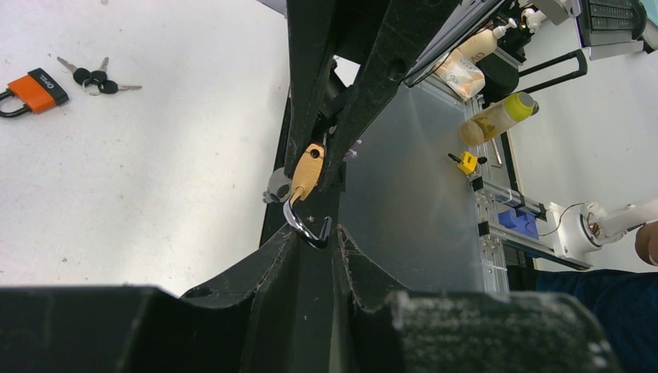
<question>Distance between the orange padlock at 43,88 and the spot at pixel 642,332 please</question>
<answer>1.166 meters</answer>
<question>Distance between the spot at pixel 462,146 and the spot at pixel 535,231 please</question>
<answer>0.308 meters</answer>
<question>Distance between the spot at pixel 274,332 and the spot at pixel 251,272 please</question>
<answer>0.016 meters</answer>
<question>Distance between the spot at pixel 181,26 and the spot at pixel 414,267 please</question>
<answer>0.602 meters</answer>
